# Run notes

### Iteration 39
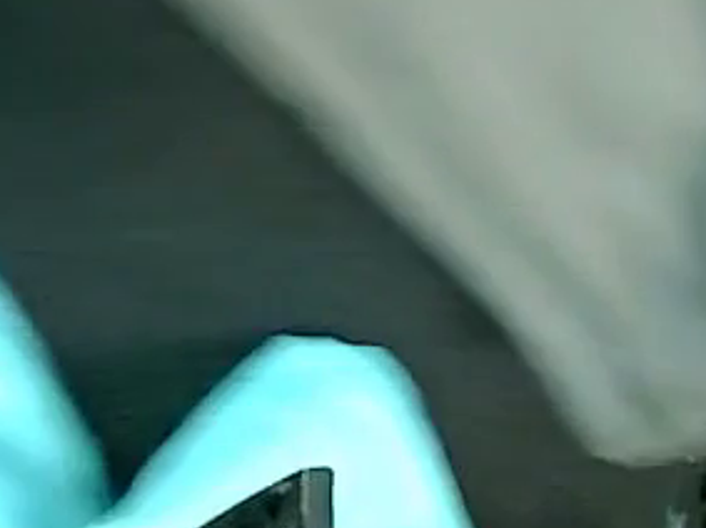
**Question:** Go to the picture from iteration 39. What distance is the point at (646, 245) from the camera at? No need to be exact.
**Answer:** Approx. 195 millimeters


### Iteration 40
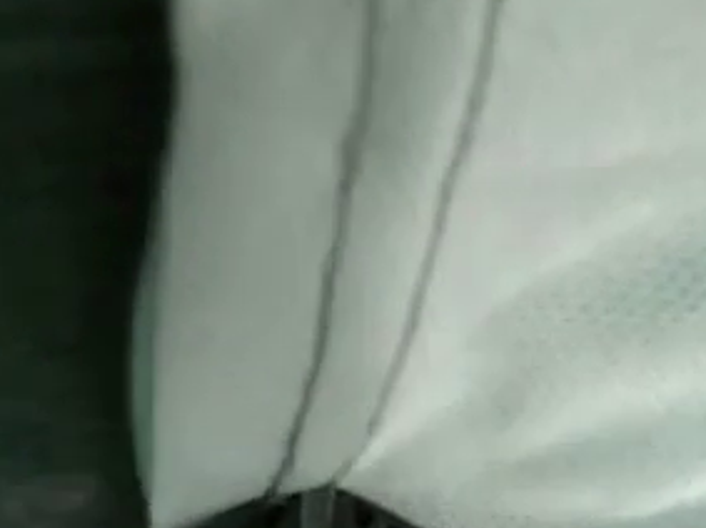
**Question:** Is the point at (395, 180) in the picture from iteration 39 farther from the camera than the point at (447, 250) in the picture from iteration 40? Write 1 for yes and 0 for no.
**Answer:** 1

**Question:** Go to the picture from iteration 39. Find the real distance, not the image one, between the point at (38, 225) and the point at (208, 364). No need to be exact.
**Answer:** Approx. 36 millimeters


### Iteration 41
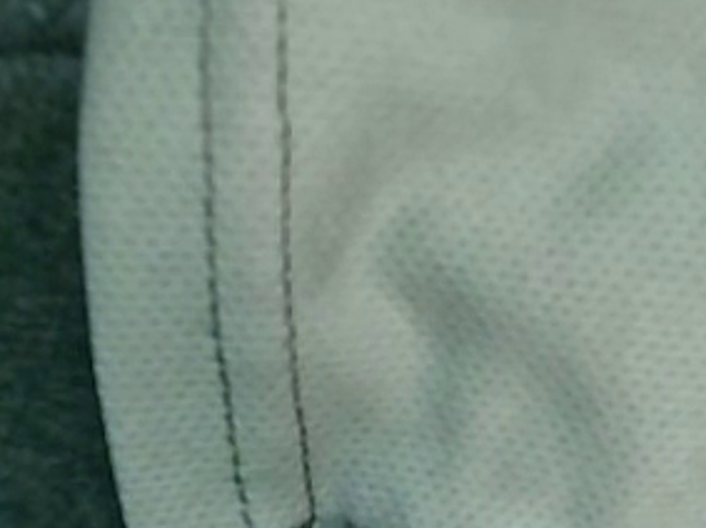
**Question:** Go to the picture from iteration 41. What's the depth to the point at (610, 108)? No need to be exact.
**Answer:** Approx. 146 millimeters


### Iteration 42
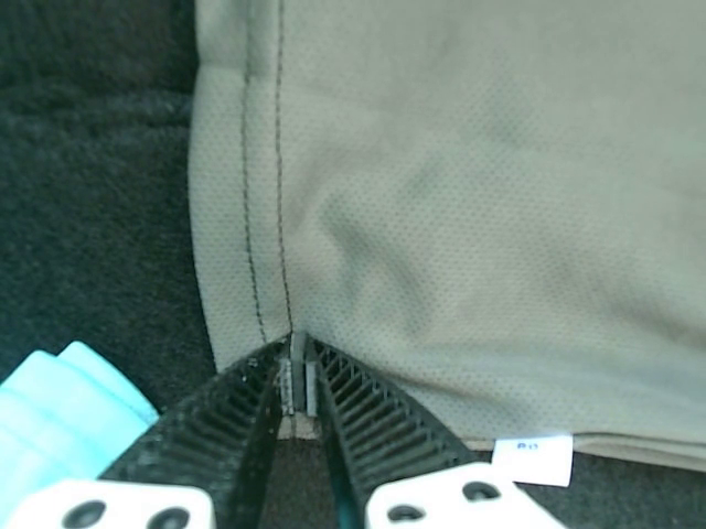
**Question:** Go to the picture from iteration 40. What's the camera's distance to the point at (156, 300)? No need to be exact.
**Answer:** Approx. 118 millimeters

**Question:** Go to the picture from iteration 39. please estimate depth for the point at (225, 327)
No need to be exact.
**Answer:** Approx. 192 millimeters

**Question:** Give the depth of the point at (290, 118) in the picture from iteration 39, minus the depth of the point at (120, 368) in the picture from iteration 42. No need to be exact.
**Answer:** 38 millimeters

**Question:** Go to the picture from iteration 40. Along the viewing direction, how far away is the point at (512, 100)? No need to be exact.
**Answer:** Approx. 117 millimeters

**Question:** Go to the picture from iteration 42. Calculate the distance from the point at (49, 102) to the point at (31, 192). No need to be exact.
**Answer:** Approx. 25 millimeters

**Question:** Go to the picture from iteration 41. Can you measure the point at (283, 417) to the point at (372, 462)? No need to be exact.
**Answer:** Approx. 13 millimeters

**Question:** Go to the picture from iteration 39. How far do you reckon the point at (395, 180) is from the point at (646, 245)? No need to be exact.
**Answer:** Approx. 47 millimeters

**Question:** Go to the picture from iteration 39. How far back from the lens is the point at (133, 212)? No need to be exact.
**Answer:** Approx. 181 millimeters

